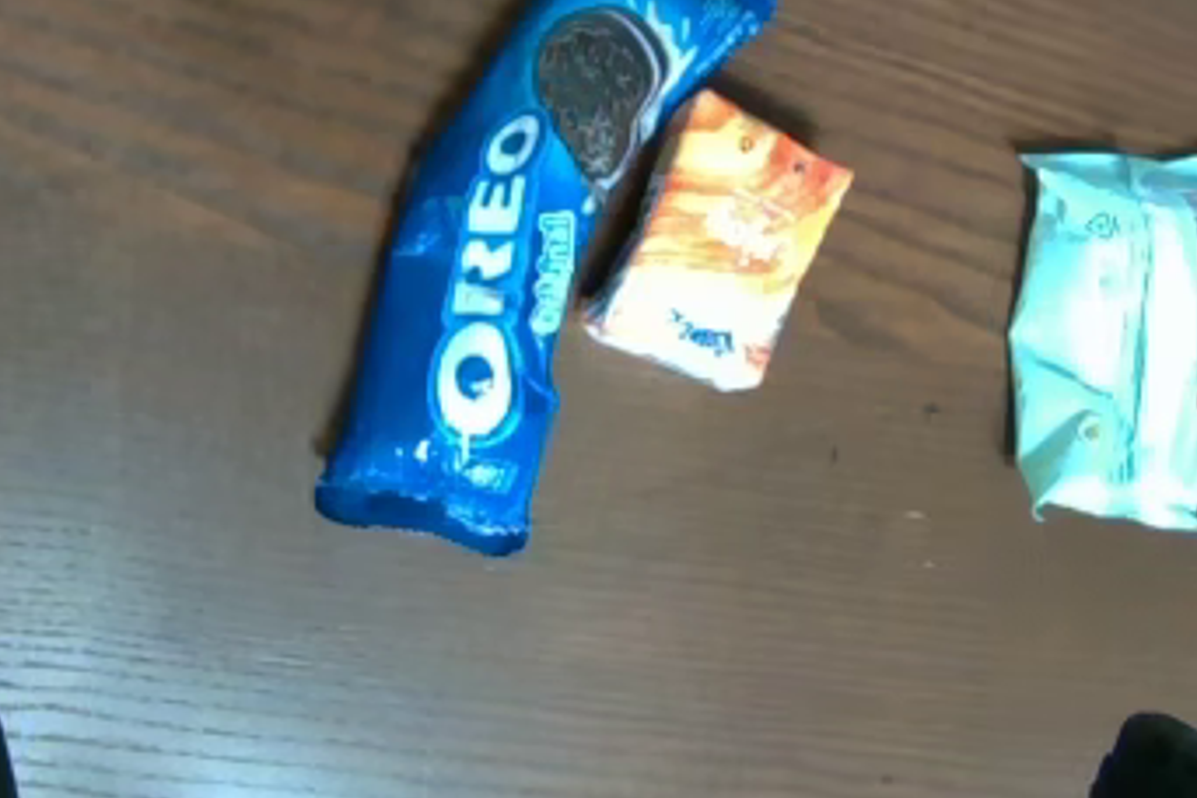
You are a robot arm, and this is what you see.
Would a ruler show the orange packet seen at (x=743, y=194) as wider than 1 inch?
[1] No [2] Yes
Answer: [2] Yes
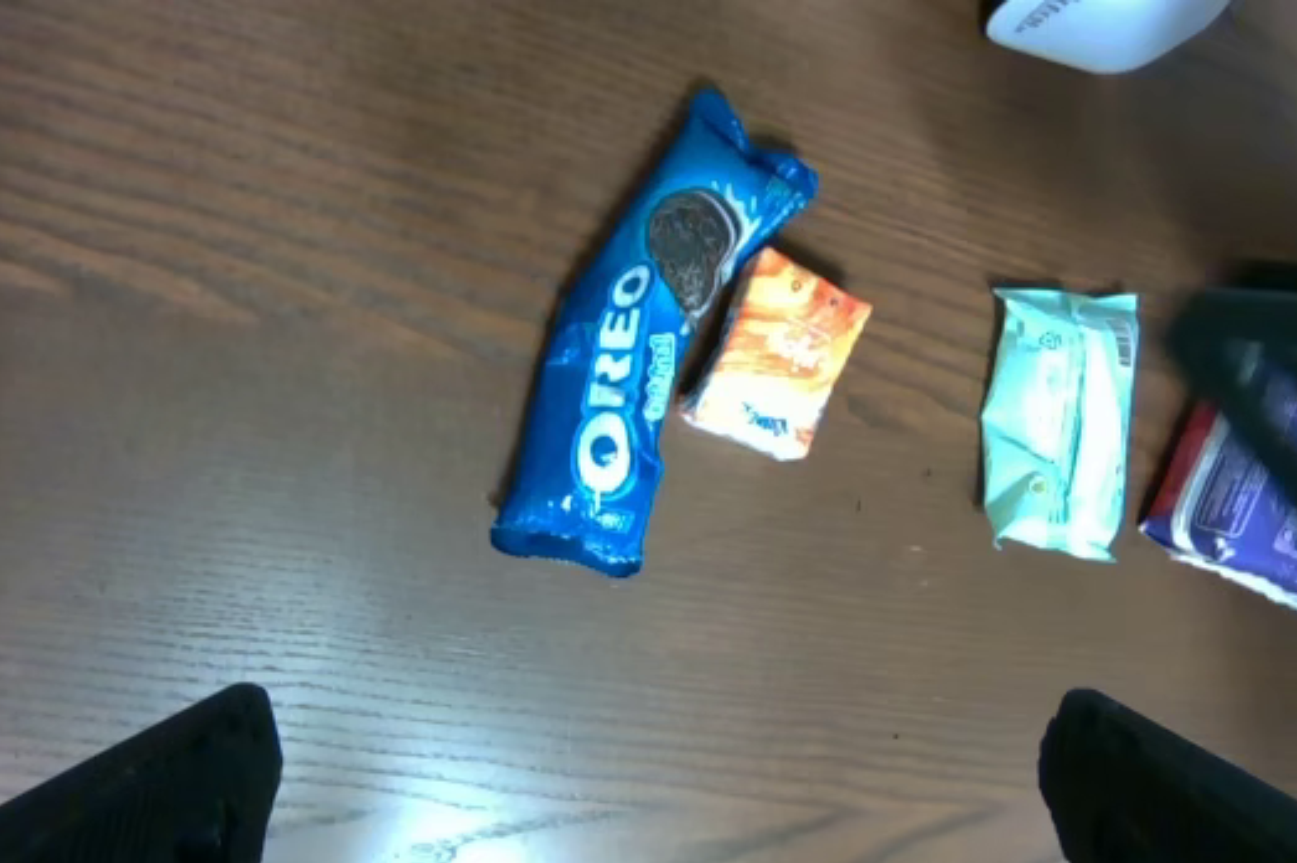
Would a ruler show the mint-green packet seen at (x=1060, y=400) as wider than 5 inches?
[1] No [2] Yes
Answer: [1] No
